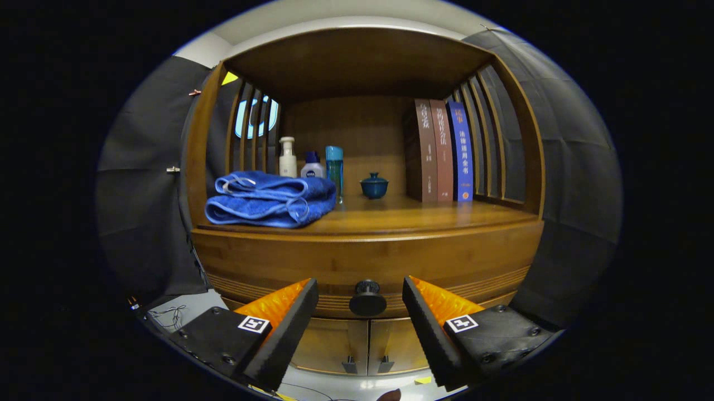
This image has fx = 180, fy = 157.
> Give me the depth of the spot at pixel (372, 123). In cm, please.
48.5 cm.
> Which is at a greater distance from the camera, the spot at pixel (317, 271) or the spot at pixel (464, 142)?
The spot at pixel (464, 142).
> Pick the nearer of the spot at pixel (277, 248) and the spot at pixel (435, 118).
The spot at pixel (277, 248).
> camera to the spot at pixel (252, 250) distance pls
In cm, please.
18.5 cm.
